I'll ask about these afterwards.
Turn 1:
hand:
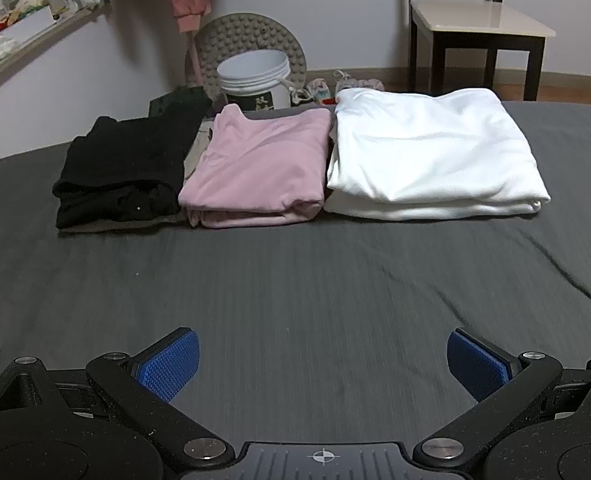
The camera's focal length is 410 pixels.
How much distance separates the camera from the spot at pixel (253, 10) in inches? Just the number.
54.7
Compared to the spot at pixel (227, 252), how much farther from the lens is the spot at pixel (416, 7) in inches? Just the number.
28.3
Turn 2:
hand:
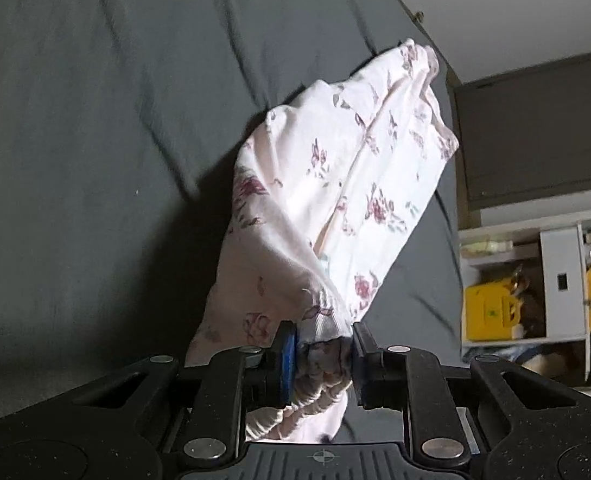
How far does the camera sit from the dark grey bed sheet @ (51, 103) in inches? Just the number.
6.7
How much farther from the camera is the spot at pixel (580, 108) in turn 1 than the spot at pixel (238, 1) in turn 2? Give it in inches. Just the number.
8.7
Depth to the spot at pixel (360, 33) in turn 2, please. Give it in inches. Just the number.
17.1
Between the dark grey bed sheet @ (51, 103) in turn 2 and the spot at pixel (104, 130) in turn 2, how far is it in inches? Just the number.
1.3
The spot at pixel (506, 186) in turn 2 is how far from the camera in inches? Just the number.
84.6
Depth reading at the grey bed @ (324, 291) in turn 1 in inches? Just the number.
13.7
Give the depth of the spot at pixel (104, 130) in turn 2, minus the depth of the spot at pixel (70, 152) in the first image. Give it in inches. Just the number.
-11.6
